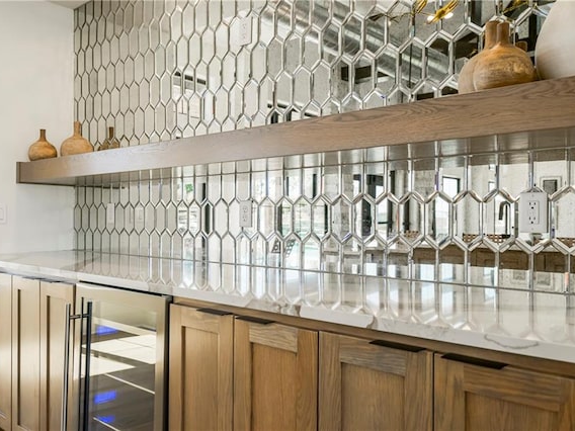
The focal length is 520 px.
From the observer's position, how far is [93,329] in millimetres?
1959

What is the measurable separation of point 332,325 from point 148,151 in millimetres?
1274

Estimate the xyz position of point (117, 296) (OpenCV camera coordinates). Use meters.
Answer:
(-0.59, 0.28, 1.82)

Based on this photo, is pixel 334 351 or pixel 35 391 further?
pixel 35 391

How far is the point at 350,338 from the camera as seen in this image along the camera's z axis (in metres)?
1.23

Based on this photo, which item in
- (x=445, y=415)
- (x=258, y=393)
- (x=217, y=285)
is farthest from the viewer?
(x=217, y=285)

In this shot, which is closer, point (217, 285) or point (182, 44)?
point (217, 285)

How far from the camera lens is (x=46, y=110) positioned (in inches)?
122

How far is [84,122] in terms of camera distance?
125 inches

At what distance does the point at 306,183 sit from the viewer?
2125 millimetres

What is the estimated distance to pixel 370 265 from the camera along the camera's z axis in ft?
6.31

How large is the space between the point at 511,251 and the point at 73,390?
166 cm

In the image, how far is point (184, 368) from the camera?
162 cm

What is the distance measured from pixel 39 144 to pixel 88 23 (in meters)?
0.81

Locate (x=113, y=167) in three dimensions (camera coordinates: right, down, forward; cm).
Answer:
(-78, -22, 235)

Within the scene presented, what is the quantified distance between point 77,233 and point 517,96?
2731mm

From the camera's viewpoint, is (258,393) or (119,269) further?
(119,269)

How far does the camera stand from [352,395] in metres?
1.23

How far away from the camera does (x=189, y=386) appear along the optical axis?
5.25 ft

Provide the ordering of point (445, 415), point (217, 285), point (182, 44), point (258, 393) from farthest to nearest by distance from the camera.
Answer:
point (182, 44) → point (217, 285) → point (258, 393) → point (445, 415)

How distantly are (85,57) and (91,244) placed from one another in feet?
3.75

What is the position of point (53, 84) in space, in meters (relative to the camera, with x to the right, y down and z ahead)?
(-1.42, -0.79, 3.14)

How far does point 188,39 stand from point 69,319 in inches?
55.8
